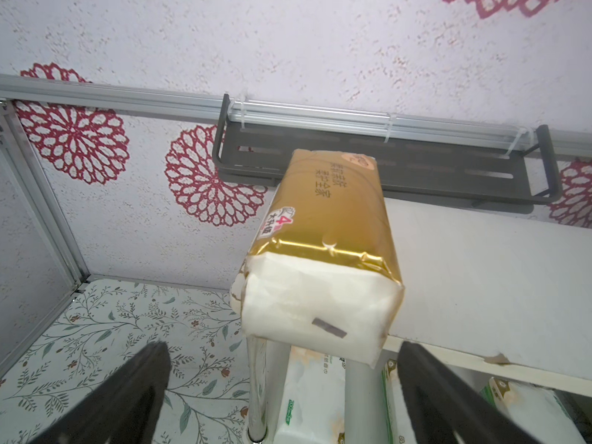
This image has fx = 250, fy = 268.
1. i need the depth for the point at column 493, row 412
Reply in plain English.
7.1 centimetres, roughly.
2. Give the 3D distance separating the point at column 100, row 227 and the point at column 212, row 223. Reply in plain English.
Roughly 28.0 centimetres.
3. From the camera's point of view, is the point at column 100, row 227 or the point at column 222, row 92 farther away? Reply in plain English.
That would be the point at column 100, row 227.
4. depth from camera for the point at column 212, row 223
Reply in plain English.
55.0 centimetres.
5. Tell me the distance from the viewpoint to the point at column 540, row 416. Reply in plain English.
Somewhere near 36.6 centimetres.
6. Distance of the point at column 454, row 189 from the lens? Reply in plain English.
That's 39.2 centimetres.
